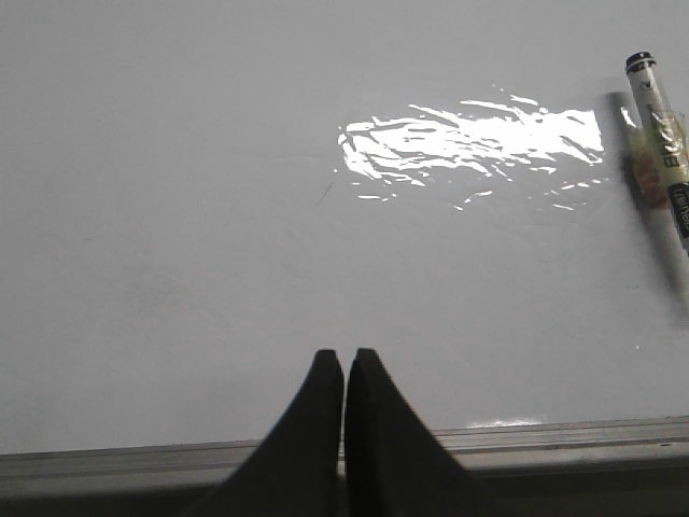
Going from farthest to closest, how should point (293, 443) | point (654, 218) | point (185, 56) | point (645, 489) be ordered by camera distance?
point (185, 56), point (654, 218), point (645, 489), point (293, 443)

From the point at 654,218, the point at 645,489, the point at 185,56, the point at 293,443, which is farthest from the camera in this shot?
the point at 185,56

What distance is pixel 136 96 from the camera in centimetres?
31.5

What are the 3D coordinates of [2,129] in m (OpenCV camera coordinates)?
(-0.195, -0.061, 0.305)

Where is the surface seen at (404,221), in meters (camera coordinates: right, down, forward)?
(0.033, -0.009, 0.293)

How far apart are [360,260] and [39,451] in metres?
0.178

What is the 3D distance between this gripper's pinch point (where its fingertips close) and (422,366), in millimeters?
159

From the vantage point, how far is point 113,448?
0.251 meters

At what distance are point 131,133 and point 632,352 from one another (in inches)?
11.60

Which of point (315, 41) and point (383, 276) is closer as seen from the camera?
point (383, 276)

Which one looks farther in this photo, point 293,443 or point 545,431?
point 545,431

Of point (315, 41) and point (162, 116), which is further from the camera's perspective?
point (315, 41)

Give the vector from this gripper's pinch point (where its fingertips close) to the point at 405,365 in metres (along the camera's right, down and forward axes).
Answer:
(0.031, 0.032, 0.151)

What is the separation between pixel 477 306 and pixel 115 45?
264 mm

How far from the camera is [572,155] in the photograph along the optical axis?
0.308 m

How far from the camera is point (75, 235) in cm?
28.5

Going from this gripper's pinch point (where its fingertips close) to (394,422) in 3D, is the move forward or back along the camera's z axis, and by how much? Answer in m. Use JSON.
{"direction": "back", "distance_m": 0.033}

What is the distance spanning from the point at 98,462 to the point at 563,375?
22.7 cm

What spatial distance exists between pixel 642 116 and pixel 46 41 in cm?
35.6

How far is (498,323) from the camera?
0.275 metres

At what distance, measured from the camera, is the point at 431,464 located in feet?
0.238

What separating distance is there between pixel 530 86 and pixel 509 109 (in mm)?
21

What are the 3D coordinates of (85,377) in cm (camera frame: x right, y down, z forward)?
(-12.6, 6.8, 26.1)

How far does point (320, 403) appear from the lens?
8.8 cm

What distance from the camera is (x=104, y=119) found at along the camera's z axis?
31.0cm

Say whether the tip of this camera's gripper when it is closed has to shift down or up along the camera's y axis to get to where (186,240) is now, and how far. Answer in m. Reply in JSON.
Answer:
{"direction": "up", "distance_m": 0.031}

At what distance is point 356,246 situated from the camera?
0.945ft
